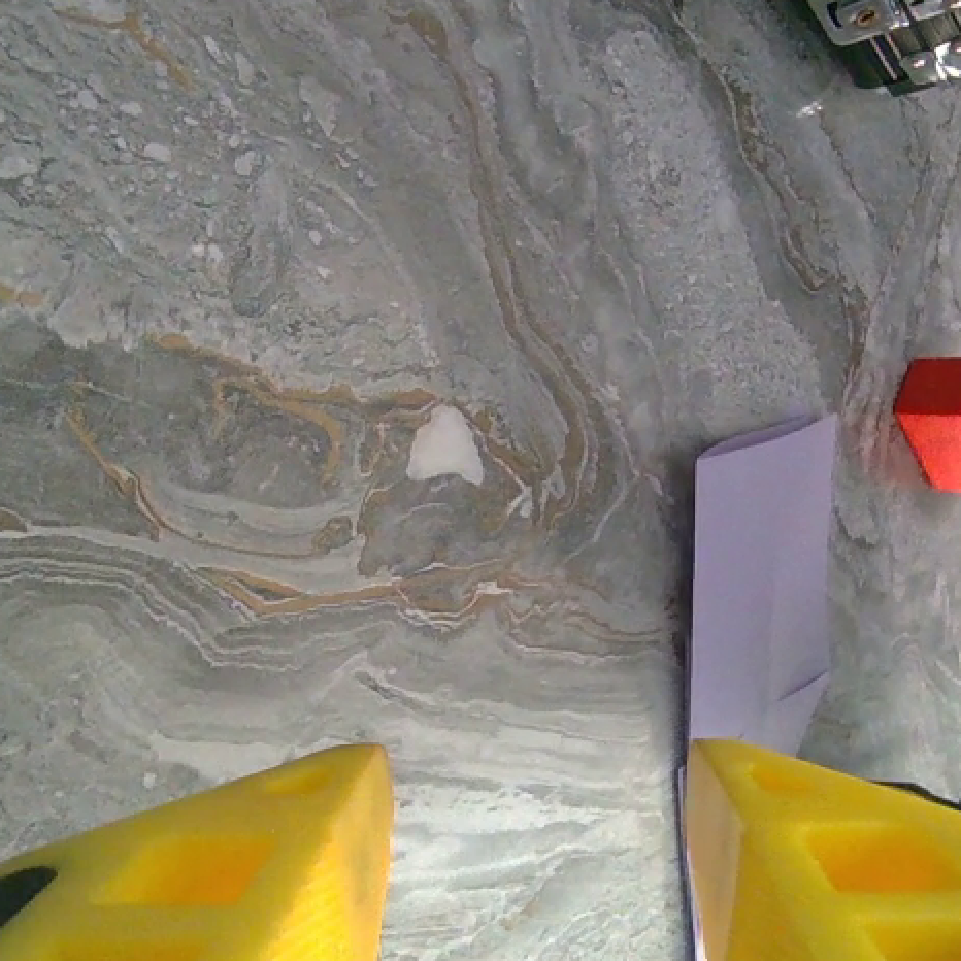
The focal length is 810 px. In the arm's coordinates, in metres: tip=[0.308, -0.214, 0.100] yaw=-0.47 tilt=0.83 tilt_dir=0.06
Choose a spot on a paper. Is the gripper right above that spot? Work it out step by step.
Paper: at (757, 644)
Where the gripper would land: (231, 643)
Error right in the image ≈ 0.179 m
Error up in the image ≈ -0.032 m
Image right, in the arm's axes = (cos(yaw), sin(yaw)) = (cos(-0.47), sin(-0.47)) = (0.892, -0.453)
Image up, in the arm's axes = (-sin(yaw), cos(yaw)) = (0.453, 0.892)
Move = error right × image right + error up × image up = 0.179 × (0.892, -0.453) + (-0.032) × (0.453, 0.892) = (0.145, -0.110) m
New position = tip + move = (0.308, -0.214) + (0.145, -0.110) = (0.453, -0.324) m
Length of the move = √(0.145² + (-0.110)²) = 0.182 m
Lined up (within 0.02 m)? 0.182 ≥ 0.02, so no
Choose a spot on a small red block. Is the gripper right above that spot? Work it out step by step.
Small red block: at (951, 409)
Where the gripper would land: (231, 643)
Error right in the image ≈ 0.284 m
Error up in the image ≈ 0.049 m
Image right, in the arm's axes = (cos(yaw), sin(yaw)) = (cos(-0.47), sin(-0.47)) = (0.892, -0.453)
Image up, in the arm's axes = (-sin(yaw), cos(yaw)) = (0.453, 0.892)
Move = error right × image right + error up × image up = 0.284 × (0.892, -0.453) + 0.049 × (0.453, 0.892) = (0.276, -0.085) m
New position = tip + move = (0.308, -0.214) + (0.276, -0.085) = (0.584, -0.299) m
Length of the move = √(0.276² + (-0.085)²) = 0.289 m
Lined up (within 0.02 m)? 0.289 ≥ 0.02, so no
